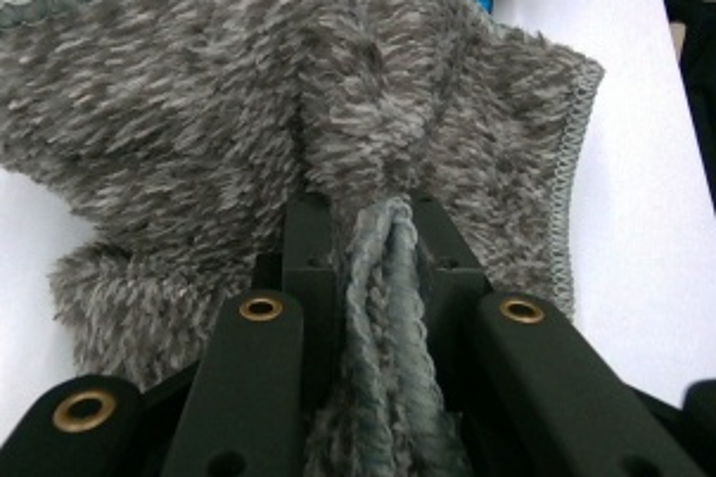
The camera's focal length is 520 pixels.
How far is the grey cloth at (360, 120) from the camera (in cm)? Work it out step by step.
Actual size ~ 11.3 cm
Edge pixels: (28, 175), (599, 82)
Size in the image = sqrt((599 - 28)**2 + (175 - 82)**2) = 579 px
Distance from the camera = focal length * actual size / size in the image = 520 * 11.3 / 579 = 10.1 cm
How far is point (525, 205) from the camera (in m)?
0.109
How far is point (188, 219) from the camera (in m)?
0.099
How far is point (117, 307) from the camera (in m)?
0.099
